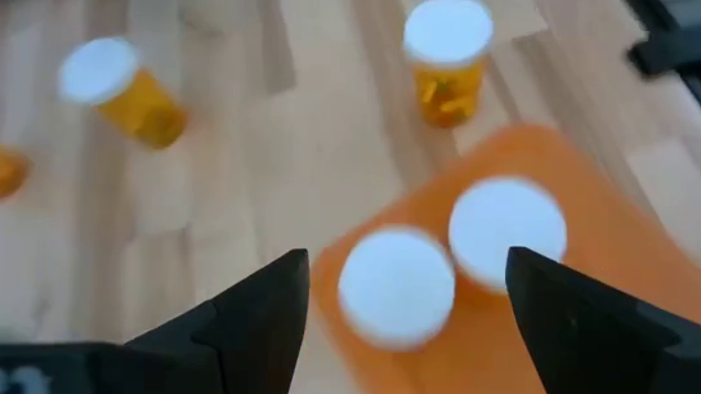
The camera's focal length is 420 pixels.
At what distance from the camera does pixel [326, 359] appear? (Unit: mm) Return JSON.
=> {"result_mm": 226}
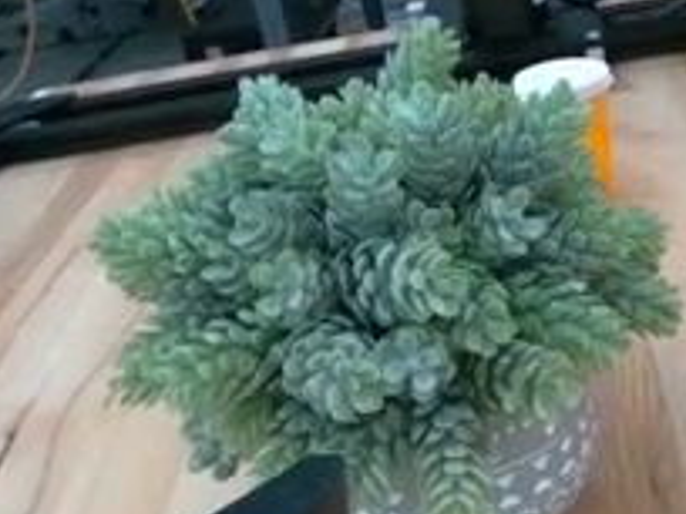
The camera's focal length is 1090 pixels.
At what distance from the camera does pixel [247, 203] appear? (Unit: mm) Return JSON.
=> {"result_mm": 281}
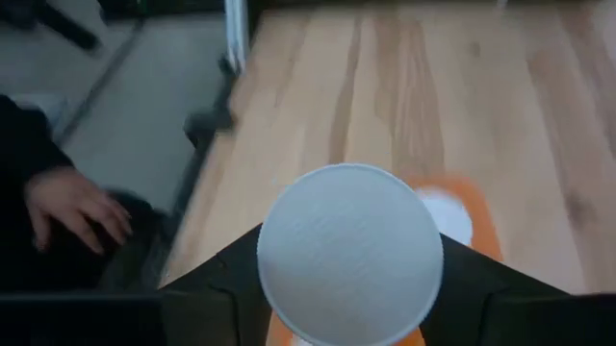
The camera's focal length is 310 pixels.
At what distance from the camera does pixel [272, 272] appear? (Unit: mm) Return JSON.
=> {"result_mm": 70}
